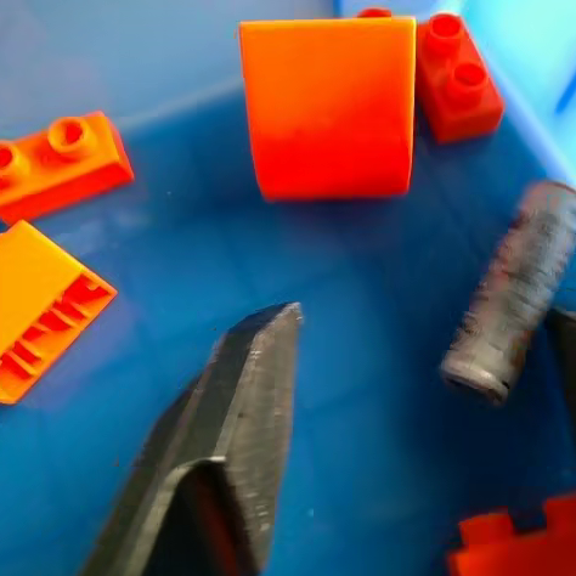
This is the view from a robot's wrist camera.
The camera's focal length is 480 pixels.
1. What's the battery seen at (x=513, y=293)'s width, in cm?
Around 1.4 centimeters across.
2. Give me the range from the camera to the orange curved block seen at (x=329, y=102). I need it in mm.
Its depth is about 100 millimeters.
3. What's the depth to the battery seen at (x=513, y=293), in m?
Estimated at 0.094 meters.
